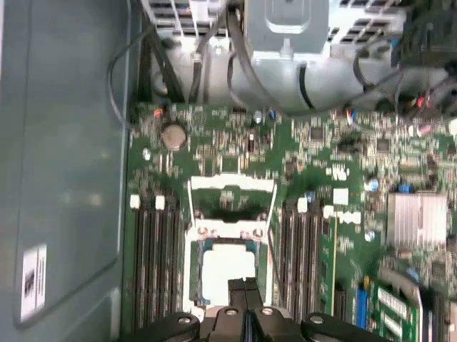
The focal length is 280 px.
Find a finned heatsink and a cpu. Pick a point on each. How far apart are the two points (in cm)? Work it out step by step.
Finned heatsink: pixel (418, 219), depth ≈ 23.4 cm
Cpu: pixel (218, 267), depth ≈ 23.5 cm
Difference across the image ≈ 17.1 cm
Depth difference = 23.5 − 23.4 = 0.1 cm
Total distance = √(difference across the image² + depth difference²) = √(17.1² + 0.1²) = 17.1 cm
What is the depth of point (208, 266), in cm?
23.5
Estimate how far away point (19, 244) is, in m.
0.123
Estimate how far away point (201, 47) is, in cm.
25.4
